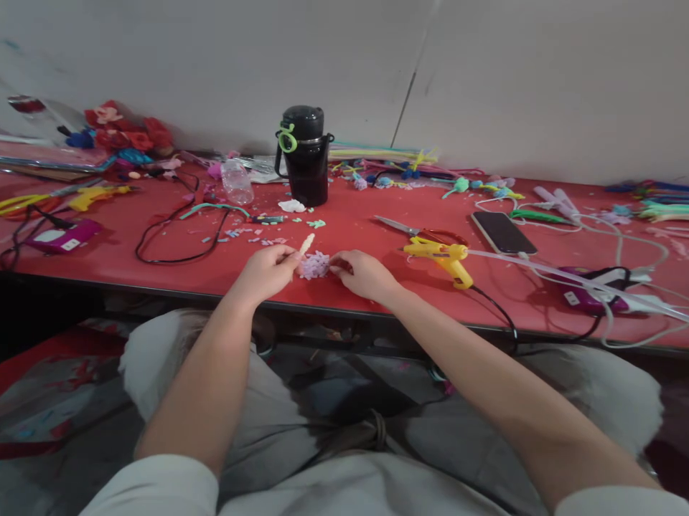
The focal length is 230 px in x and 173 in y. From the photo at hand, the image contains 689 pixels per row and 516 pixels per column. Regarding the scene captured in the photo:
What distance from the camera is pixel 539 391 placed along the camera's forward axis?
235mm

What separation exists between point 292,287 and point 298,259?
0.090 metres

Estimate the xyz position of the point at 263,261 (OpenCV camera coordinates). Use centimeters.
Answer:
(-10.3, 0.6, 28.8)

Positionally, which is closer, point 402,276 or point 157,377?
point 157,377

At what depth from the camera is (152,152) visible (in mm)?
653

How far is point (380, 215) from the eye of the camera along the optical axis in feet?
1.778

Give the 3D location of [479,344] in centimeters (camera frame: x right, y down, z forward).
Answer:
(14.9, 12.8, 26.5)

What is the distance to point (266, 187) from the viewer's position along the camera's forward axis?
595mm

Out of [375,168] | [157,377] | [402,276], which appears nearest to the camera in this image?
[157,377]

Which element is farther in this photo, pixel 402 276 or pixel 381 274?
pixel 402 276

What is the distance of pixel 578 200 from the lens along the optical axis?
65.9cm

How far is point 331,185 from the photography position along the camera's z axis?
2.052ft

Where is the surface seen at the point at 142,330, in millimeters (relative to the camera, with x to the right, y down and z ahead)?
(-274, 130, 297)

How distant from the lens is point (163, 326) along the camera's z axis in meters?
0.296

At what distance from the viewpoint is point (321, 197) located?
53.6 centimetres

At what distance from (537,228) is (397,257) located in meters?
0.356

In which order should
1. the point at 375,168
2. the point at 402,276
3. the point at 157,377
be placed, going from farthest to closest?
the point at 375,168 > the point at 402,276 > the point at 157,377

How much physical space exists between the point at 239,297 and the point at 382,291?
179mm

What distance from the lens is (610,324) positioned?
1.108 feet

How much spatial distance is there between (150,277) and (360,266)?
0.357 m

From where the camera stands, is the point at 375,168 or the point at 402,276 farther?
the point at 375,168

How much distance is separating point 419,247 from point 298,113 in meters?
0.368

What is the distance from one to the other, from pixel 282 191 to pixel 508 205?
573 mm
